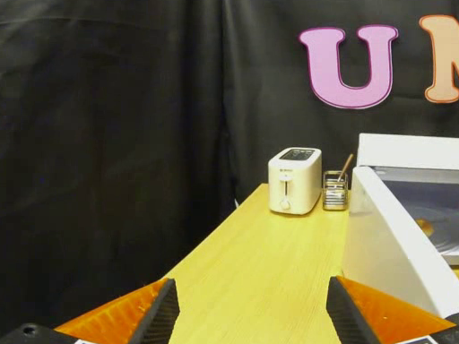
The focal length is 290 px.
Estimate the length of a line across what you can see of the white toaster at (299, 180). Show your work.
Real size: about 13.2 cm
Edges: (268, 180), (320, 180)
Size in pixels = 320 - 268 = 52 px
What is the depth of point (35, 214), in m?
0.42
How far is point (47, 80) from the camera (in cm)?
42.4
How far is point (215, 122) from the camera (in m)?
0.92
